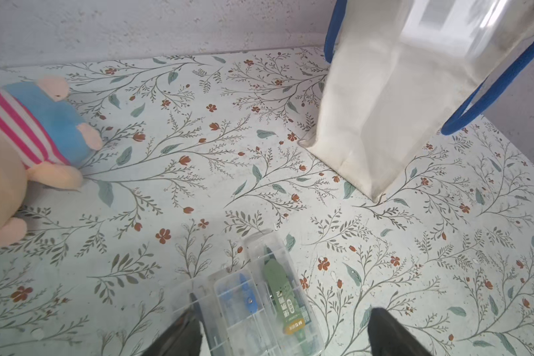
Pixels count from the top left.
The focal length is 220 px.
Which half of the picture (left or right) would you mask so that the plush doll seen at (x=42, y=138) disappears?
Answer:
left
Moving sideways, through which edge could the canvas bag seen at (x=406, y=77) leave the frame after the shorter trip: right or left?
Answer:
right
